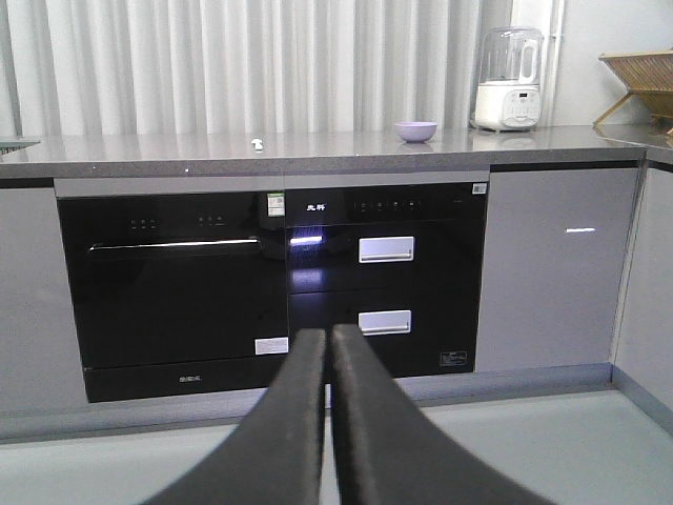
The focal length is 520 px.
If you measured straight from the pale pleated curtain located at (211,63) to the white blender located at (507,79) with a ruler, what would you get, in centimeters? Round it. About 108 centimeters
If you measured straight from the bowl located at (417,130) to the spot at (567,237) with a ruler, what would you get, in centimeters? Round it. About 55 centimeters
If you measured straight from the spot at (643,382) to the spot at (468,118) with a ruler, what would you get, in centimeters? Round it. About 109 centimeters
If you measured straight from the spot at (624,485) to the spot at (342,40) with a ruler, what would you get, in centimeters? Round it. About 162 centimeters
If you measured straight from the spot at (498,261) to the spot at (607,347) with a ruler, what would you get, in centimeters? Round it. About 52 centimeters
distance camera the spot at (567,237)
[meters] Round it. About 1.57 meters
